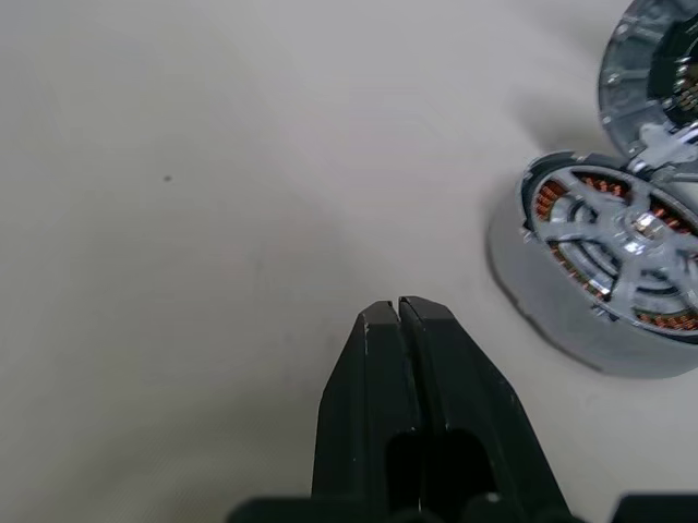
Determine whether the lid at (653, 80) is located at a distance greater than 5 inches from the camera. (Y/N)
Y

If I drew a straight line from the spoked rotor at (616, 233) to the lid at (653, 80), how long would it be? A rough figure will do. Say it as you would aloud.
three inches

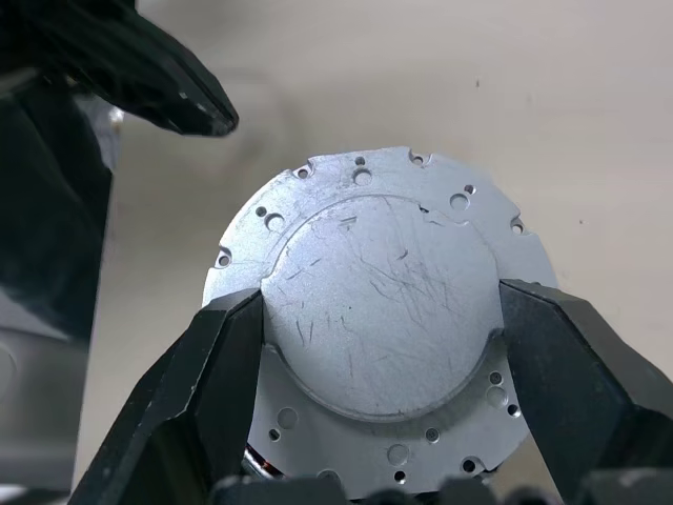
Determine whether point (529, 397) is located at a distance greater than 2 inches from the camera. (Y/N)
Y

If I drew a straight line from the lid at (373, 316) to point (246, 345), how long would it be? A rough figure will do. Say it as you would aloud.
one inch

